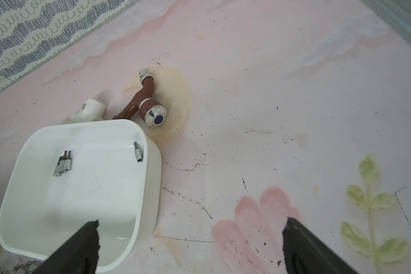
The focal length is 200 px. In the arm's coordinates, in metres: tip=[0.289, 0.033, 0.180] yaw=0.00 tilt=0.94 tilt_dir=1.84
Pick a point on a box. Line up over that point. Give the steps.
Box: at (151, 190)
Going straight down, the gripper lands at: (236, 221)
Gap right in the image ~ -0.097 m
Gap up in the image ~ 0.033 m
Image right, in the arm's axes = (cos(yaw), sin(yaw)) = (cos(0.00), sin(0.00)) = (1.000, 0.000)
Image up, in the arm's axes = (-sin(yaw), cos(yaw)) = (0.000, 1.000)
Move = gap right * image right + gap up * image up = -0.097 * (1.000, 0.000) + 0.033 * (0.000, 1.000) = (-0.097, 0.033) m
New position = tip + move = (0.289, 0.033) + (-0.097, 0.033) = (0.192, 0.066) m
Distance to move = sqrt((-0.097)**2 + 0.033**2) = 0.102 m
Lined up to begin with (within 0.02 m)? 0.102 >= 0.02, so no
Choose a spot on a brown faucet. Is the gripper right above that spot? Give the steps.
Brown faucet: at (148, 99)
Going straight down, the gripper lands at: (236, 221)
Gap right in the image ~ -0.116 m
Gap up in the image ~ 0.159 m
Image right, in the arm's axes = (cos(yaw), sin(yaw)) = (cos(0.00), sin(0.00)) = (1.000, 0.000)
Image up, in the arm's axes = (-sin(yaw), cos(yaw)) = (0.000, 1.000)
Move = gap right * image right + gap up * image up = -0.116 * (1.000, 0.000) + 0.159 * (0.000, 1.000) = (-0.116, 0.159) m
New position = tip + move = (0.289, 0.033) + (-0.116, 0.159) = (0.173, 0.192) m
Distance to move = sqrt((-0.116)**2 + 0.159**2) = 0.197 m
Lined up (within 0.02 m)? 0.197 >= 0.02, so no
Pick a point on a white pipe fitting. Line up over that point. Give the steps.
White pipe fitting: at (90, 111)
Going straight down, the gripper lands at: (236, 221)
Gap right in the image ~ -0.233 m
Gap up in the image ~ 0.158 m
Image right, in the arm's axes = (cos(yaw), sin(yaw)) = (cos(0.00), sin(0.00)) = (1.000, 0.000)
Image up, in the arm's axes = (-sin(yaw), cos(yaw)) = (0.000, 1.000)
Move = gap right * image right + gap up * image up = -0.233 * (1.000, 0.000) + 0.158 * (0.000, 1.000) = (-0.233, 0.158) m
New position = tip + move = (0.289, 0.033) + (-0.233, 0.158) = (0.056, 0.191) m
Distance to move = sqrt((-0.233)**2 + 0.158**2) = 0.282 m
Lined up to begin with (within 0.02 m)? 0.282 >= 0.02, so no
